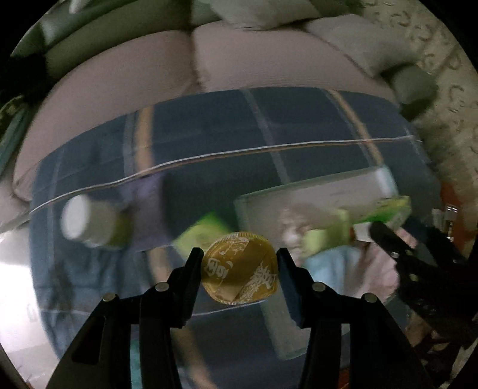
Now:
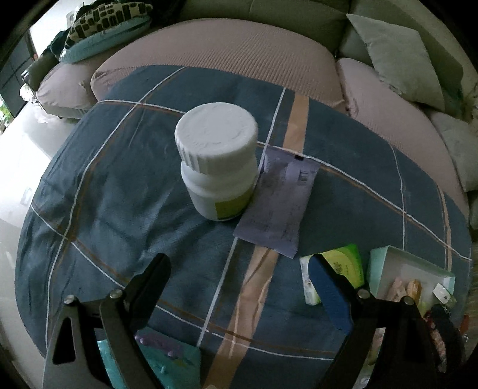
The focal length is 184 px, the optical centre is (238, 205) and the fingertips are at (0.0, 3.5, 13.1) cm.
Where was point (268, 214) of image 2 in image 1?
[144, 226]
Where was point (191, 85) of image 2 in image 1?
[71, 162]
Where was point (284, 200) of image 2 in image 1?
[147, 212]
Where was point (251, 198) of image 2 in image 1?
[130, 224]
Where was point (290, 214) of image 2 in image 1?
[154, 219]
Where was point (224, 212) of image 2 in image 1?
[119, 243]
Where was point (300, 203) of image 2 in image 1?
[156, 208]
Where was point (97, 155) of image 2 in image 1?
[52, 250]
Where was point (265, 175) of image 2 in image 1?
[131, 204]
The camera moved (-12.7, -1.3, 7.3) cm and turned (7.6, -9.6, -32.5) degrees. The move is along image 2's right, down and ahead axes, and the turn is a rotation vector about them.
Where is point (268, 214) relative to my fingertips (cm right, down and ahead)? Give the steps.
Same point in image 1: (144, 226)
Lens distortion: too large to triangulate
Depth by eye ≈ 17.1 cm
Right of the camera = (x − centre x) × depth / focal length = (268 − 238) × 17.1 / 184 = 2.8 cm
Down from the camera = (y − centre y) × depth / focal length = (214 − 205) × 17.1 / 184 = 0.8 cm
Offset = (right, down, depth) − fingertips = (2.8, 0.8, 17.1) − (0.0, 3.5, 13.1) = (2.8, -2.7, 4.0) cm
Between the fingers? no
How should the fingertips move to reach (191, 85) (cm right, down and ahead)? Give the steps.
Same point in image 1: (71, 162)
Lens distortion: too large to triangulate
Depth by eye ≈ 24.6 cm
Right of the camera ≈ -7.6 cm
Down from the camera ≈ -19.6 cm
Offset = (right, down, depth) − fingertips = (-7.6, -19.6, 24.6) − (0.0, 3.5, 13.1) = (-7.6, -23.1, 11.5) cm
Between the fingers? no
